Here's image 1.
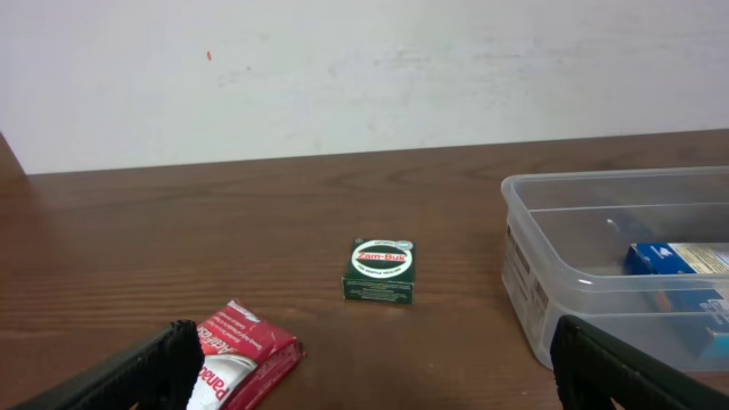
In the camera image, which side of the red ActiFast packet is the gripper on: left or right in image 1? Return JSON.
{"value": "right"}

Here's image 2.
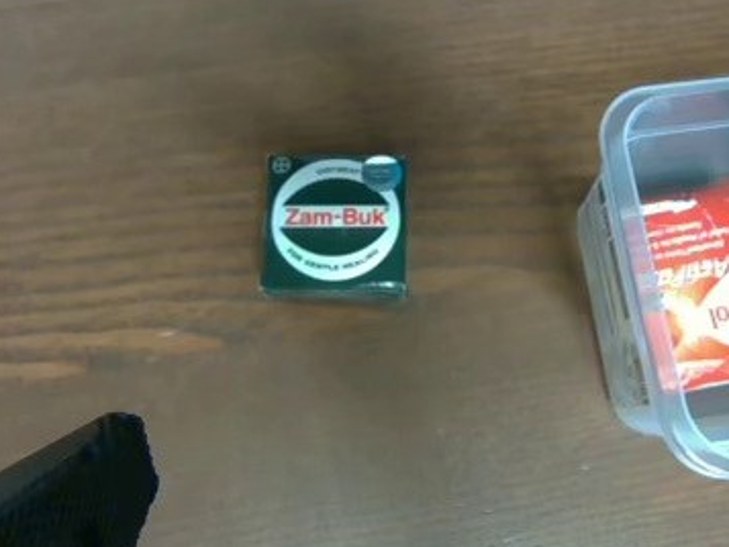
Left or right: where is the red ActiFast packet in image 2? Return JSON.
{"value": "right"}

